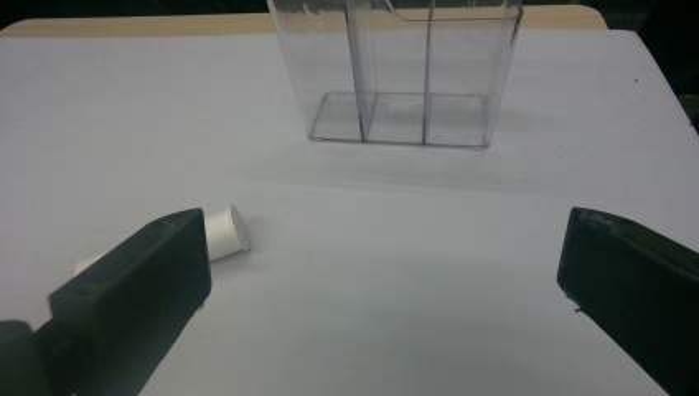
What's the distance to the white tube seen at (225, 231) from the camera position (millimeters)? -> About 189 millimeters
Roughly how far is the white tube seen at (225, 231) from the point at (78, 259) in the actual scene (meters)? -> About 0.109 meters
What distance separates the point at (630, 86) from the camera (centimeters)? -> About 25.9 centimeters
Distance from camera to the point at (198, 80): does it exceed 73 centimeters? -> Nope
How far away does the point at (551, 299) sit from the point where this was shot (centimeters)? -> About 17.0 centimeters
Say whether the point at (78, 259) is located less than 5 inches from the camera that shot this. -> Nope
